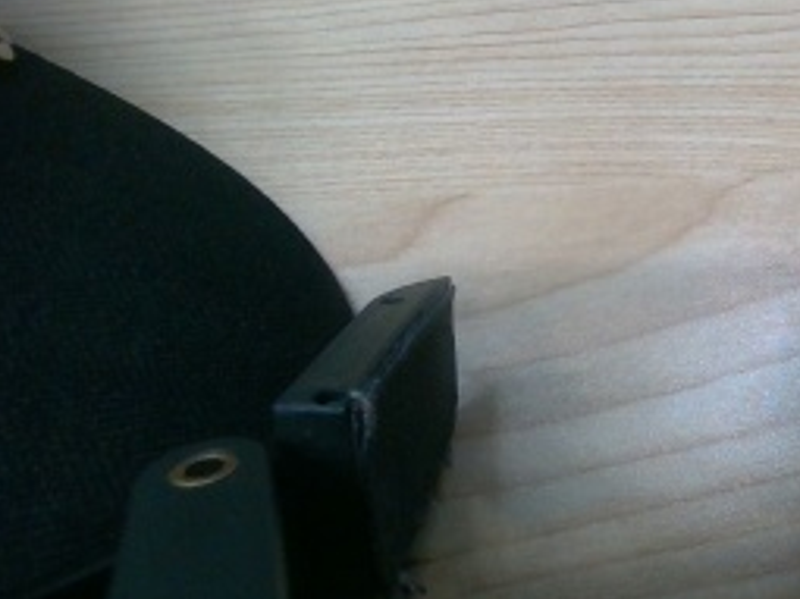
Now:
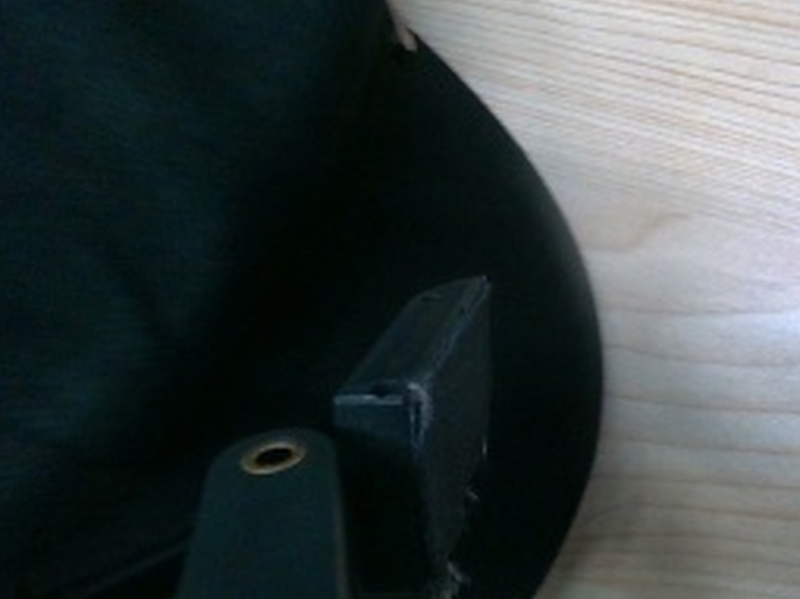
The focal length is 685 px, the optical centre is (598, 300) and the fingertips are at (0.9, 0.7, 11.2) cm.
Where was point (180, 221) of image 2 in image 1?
out of view
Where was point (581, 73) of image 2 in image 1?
[311, 78]
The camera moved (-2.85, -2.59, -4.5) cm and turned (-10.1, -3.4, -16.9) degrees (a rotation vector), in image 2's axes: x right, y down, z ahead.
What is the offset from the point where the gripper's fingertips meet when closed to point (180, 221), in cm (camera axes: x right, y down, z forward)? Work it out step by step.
In image 1: out of view, so can't triangulate
Depth: about 13.6 cm
Right of the camera = (x - centre x) * depth / focal length = (180 - 598) * 13.6 / 685 = -8.3 cm
Down from the camera = (y - centre y) * depth / focal length = (221 - 300) * 13.6 / 685 = -1.6 cm
Offset = (right, down, depth) - fingertips = (-8.3, -1.6, 13.6) - (0.9, 0.7, 11.2) = (-9.2, -2.3, 2.4) cm
Between the fingers? no
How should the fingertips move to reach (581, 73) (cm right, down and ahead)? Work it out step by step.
In image 1: (311, 78)
Lens distortion: small
Corrected for the turn = (311, 78) rotated by (10.1, 3.4, 16.9) degrees = (434, -133)
Parallax in y = -133 - 73 = -206 px
Pixels from centre = -133 - 300 = -433 px
Depth = (focal length * move down - pixels from centre * move ahead) / parallax = (685 * (-2.59) - (-433) * (-4.5)) / (-206) = (-1774.15 - 1948.5) / (-206) = -3722.65 / (-206) = 18.1 cm
Right of the camera = (x - centre x) * depth / focal length = (581 - 598) * 18.1 / 685 = -0.4 cm
Down from the camera = (y - centre y) * depth / focal length = (73 - 300) * 18.1 / 685 = -6.0 cm
Offset = (right, down, depth) - fingertips = (-0.4, -6.0, 18.1) - (0.9, 0.7, 11.2) = (-1.3, -6.7, 6.9) cm
Between the fingers? no
